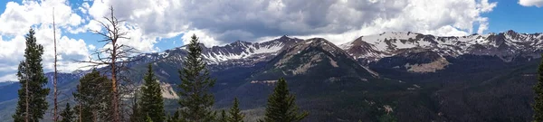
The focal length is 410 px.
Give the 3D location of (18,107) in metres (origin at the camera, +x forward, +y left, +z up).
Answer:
(44.44, 27.25, -4.97)

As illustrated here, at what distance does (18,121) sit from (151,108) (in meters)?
13.9

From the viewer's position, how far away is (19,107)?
4478cm

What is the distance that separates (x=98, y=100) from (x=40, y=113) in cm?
2792

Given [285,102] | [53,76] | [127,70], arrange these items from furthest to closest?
[285,102]
[53,76]
[127,70]

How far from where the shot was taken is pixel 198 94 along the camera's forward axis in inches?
1850

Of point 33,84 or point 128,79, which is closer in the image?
point 128,79

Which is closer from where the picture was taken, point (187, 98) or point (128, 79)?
point (128, 79)

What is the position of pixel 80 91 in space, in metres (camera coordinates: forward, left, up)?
(41.53, 19.18, -3.10)

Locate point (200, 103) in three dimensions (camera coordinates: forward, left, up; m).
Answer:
(46.75, 8.05, -4.82)

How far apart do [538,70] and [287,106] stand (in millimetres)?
29520

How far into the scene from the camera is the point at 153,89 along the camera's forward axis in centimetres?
4597

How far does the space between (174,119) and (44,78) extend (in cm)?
1465

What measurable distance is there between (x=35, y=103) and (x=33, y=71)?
11.2 ft

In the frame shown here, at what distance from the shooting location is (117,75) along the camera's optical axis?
19.1 m

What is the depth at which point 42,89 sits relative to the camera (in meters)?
44.8

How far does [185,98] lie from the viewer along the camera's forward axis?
4844 cm

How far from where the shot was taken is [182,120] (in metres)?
45.4

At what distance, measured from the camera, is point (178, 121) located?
4503cm

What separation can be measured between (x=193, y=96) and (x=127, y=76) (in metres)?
27.4

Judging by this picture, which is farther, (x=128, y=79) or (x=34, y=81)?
(x=34, y=81)

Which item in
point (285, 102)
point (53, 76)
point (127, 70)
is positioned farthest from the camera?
point (285, 102)

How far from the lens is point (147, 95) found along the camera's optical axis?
151 ft
